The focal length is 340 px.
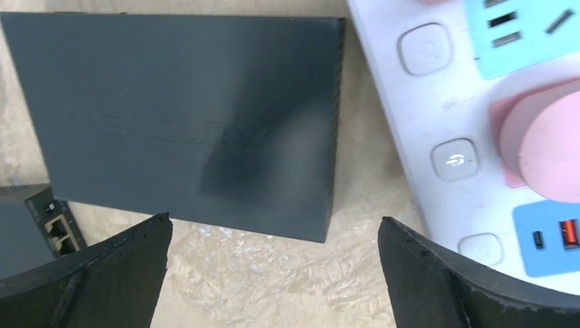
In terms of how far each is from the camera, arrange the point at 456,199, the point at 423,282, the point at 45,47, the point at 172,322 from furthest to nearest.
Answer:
the point at 172,322 → the point at 45,47 → the point at 456,199 → the point at 423,282

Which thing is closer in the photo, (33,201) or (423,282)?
(423,282)

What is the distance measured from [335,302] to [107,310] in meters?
0.145

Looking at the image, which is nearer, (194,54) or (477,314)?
(477,314)

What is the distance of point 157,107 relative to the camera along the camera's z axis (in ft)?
0.508

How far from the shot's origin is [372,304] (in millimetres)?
201

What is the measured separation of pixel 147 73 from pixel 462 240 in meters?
0.151

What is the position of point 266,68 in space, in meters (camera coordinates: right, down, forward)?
(-0.009, -0.038, 0.135)

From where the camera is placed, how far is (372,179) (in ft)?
0.554

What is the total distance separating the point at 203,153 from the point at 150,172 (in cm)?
3.4

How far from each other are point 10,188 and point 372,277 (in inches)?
9.79

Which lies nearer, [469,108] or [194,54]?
[469,108]

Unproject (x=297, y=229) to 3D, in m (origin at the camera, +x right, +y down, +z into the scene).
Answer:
(0.004, 0.031, 0.162)

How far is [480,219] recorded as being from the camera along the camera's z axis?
0.131 metres

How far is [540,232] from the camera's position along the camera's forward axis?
0.417 ft

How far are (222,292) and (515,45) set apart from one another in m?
0.211

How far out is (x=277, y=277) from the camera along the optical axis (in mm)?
211

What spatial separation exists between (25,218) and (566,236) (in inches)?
11.16

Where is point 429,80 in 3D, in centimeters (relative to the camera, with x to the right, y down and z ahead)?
(4.8, -2.9, 11.7)

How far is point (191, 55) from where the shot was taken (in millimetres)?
141

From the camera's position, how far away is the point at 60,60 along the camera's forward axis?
0.158 meters

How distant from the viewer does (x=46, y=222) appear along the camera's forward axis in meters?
0.217

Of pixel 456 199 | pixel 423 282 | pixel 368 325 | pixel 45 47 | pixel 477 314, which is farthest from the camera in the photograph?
pixel 368 325
